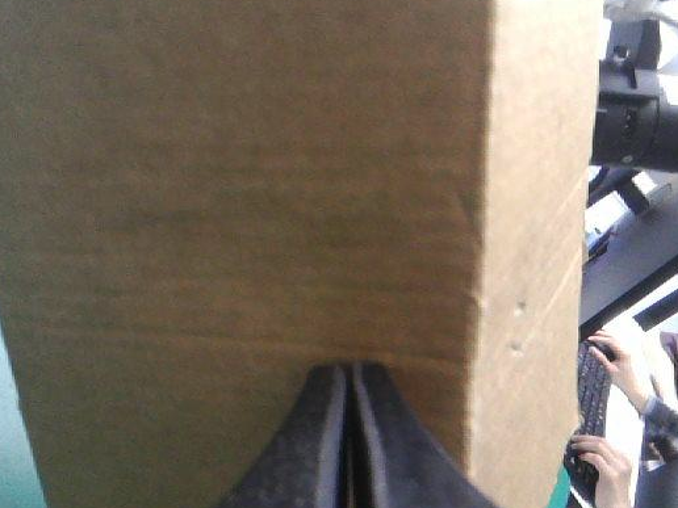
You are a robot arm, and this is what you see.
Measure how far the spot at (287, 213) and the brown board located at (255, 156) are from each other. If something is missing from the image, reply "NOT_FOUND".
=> 1.1 centimeters
